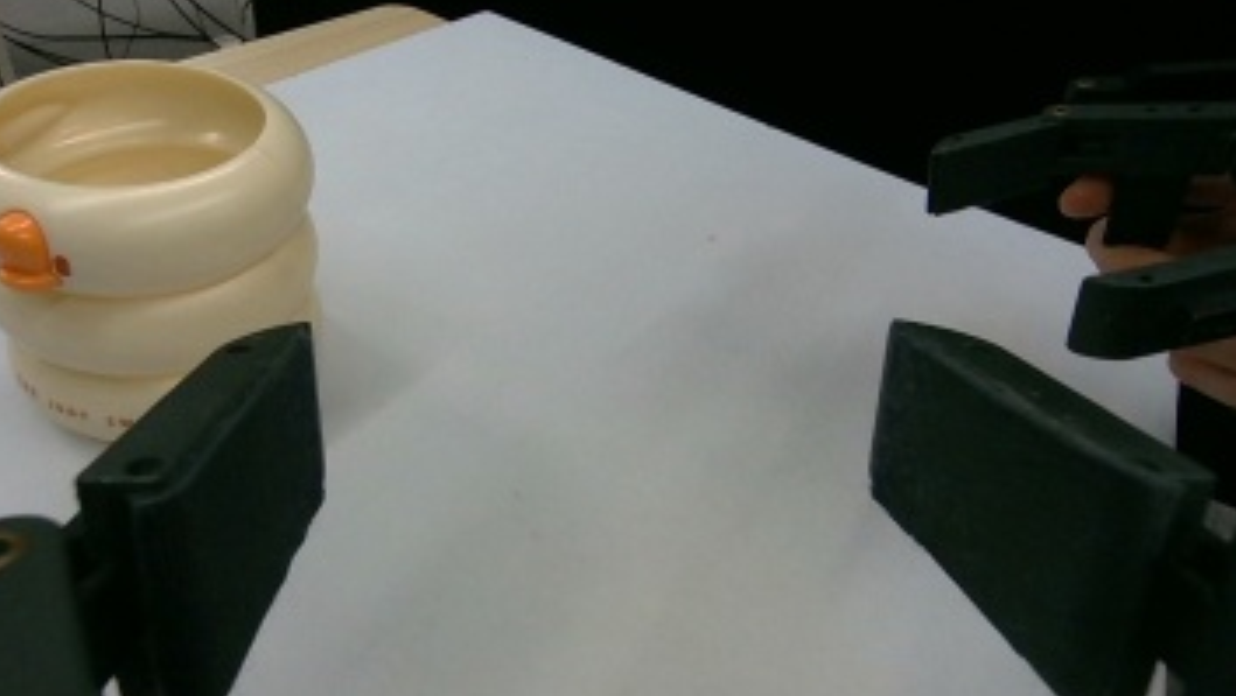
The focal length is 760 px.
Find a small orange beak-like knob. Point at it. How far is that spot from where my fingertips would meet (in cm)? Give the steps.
Where the fingertips would meet: pixel (604, 362), depth: about 11.4 cm
Small orange beak-like knob: pixel (15, 243), depth: about 19.2 cm
Forward = object depth - fingertip depth = 19.2 - 11.4 = 7.8 cm
Right of the fingertips: about -14.3 cm
Down from the fingertips: about -2.5 cm
Total distance = sqrt(forward^2 + right^2 + down^2) = sqrt(7.8^2 + (-14.3)^2 + (-2.5)^2) = 16.5 cm
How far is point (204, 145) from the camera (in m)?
0.272
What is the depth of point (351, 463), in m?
0.275
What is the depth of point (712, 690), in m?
0.227
